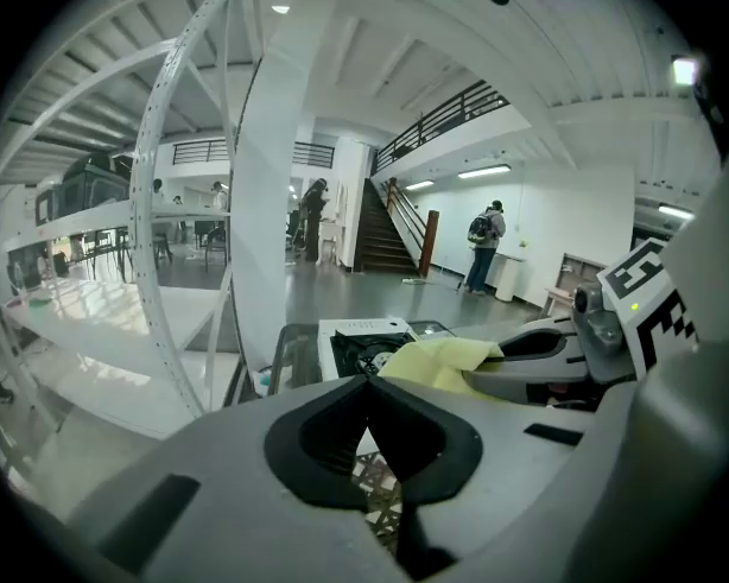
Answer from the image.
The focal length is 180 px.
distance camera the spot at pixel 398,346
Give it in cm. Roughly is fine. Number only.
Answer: 41
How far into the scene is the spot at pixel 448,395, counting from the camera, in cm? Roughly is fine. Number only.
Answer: 7
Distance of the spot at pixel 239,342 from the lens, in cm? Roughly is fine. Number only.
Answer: 90
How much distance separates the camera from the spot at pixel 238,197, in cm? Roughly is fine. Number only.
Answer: 58
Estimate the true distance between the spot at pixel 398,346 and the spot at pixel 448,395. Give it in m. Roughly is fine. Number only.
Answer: 0.34
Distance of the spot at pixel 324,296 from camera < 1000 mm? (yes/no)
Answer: No
